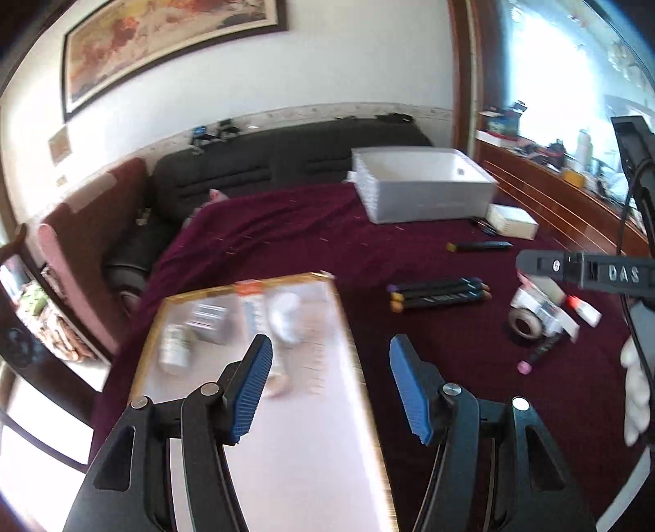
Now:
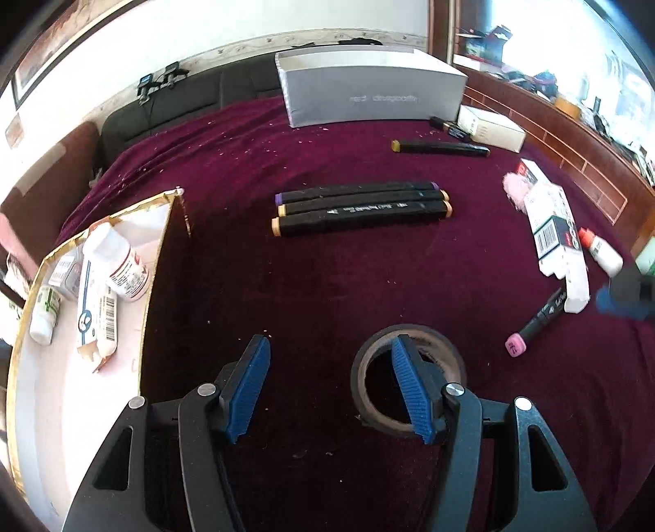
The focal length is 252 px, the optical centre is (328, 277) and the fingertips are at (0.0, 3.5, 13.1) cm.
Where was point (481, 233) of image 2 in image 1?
[506, 309]
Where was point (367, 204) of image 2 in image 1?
[444, 294]
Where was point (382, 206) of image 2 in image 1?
[453, 296]
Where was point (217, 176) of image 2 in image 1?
[333, 261]
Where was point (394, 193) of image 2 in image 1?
[458, 287]
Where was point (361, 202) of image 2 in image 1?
[440, 293]
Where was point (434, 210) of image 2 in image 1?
[481, 297]
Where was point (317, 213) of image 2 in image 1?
[418, 299]
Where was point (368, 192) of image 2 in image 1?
[444, 286]
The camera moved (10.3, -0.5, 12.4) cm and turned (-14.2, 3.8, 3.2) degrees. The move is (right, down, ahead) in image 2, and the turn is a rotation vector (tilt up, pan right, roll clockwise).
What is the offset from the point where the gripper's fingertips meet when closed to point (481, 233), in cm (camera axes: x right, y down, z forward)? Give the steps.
Same point in image 1: (506, 309)
Lens distortion: too large to triangulate
Depth by eye ≈ 18.2 cm
Right of the camera ≈ 12.8 cm
Down from the camera ≈ -3.8 cm
From the fingertips = (right, down, depth) - fingertips = (12.8, -3.8, 18.2) - (0.0, 3.5, 13.1) = (12.8, -7.3, 5.1) cm
Between the fingers? no
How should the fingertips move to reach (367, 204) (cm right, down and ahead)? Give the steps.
Same point in image 1: (444, 294)
Lens distortion: too large to triangulate
Depth by eye ≈ 18.2 cm
Right of the camera ≈ 2.9 cm
Down from the camera ≈ -5.5 cm
From the fingertips = (right, down, depth) - fingertips = (2.9, -5.5, 18.2) - (0.0, 3.5, 13.1) = (2.9, -9.0, 5.1) cm
Between the fingers? no
